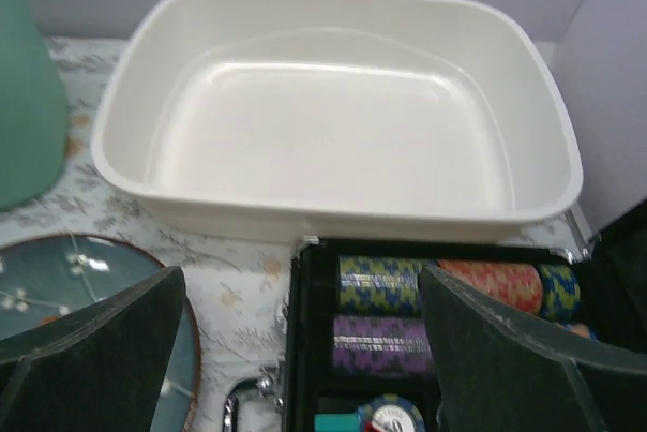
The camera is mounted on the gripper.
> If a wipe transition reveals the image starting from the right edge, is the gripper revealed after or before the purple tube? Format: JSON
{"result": "after"}
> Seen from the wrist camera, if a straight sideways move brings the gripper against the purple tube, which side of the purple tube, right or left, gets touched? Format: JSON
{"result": "left"}
